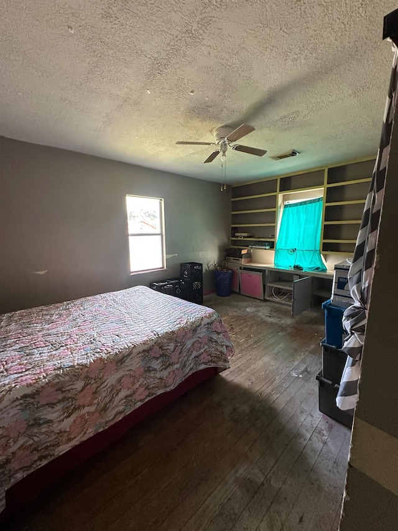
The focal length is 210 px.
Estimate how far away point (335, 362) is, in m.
1.674
